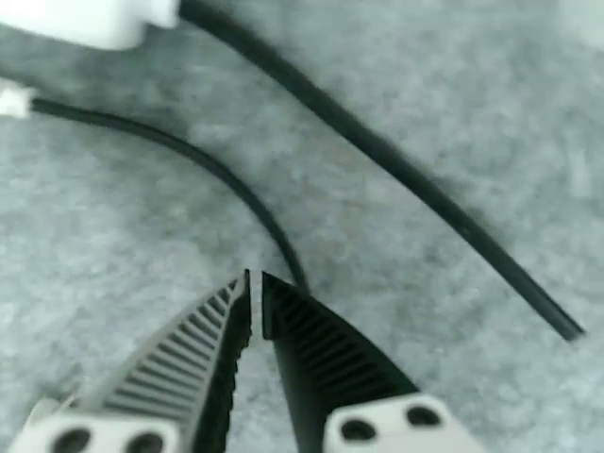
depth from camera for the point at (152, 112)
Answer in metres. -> 0.097 m from the camera.
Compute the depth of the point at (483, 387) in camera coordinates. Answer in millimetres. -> Roughly 134 mm from the viewpoint.
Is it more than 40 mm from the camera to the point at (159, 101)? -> Yes
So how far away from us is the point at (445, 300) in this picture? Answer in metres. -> Roughly 0.119 m from the viewpoint.
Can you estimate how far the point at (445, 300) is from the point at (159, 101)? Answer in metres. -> My estimate is 0.090 m.
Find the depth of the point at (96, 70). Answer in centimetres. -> 9.4 cm or so.
